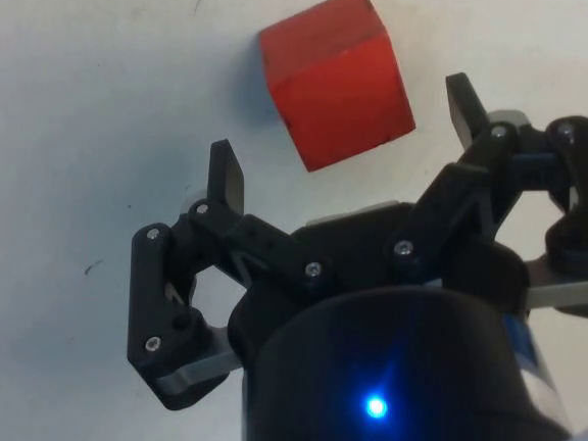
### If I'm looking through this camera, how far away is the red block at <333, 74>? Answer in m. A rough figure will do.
The red block at <333, 74> sits about 0.24 meters away.

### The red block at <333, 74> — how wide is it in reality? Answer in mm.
About 48 millimeters, judging by the image.

